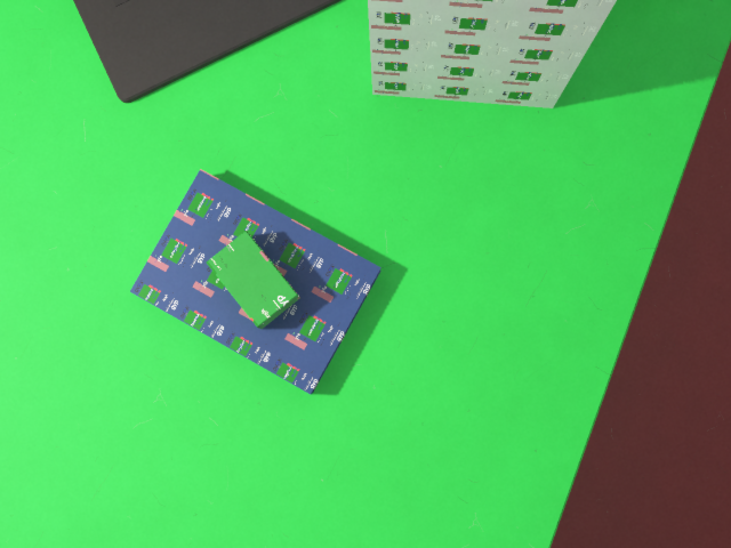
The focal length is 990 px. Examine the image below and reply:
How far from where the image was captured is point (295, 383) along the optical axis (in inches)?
37.01

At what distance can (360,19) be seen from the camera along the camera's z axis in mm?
1003

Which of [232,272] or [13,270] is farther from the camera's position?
[13,270]

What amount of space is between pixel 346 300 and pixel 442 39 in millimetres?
266

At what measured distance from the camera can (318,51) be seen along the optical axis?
1.00 meters

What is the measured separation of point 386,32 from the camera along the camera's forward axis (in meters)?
0.82

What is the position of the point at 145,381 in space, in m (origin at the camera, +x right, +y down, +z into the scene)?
(-0.216, 0.106, 0.967)

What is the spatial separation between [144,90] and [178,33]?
0.221 ft

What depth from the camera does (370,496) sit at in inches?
37.41

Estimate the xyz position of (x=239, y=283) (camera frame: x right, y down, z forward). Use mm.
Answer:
(-117, 9, 919)

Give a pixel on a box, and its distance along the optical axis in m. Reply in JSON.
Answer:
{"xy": [252, 280], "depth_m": 0.919}

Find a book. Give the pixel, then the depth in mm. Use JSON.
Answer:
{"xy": [291, 250], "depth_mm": 954}

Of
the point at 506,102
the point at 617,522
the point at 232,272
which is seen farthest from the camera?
the point at 617,522

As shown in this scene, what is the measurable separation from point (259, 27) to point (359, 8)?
0.337 ft

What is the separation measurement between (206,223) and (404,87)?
233 mm

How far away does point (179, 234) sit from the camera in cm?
95.8

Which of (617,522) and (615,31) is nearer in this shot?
(615,31)

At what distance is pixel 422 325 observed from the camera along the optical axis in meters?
0.97

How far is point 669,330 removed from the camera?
1.59 m
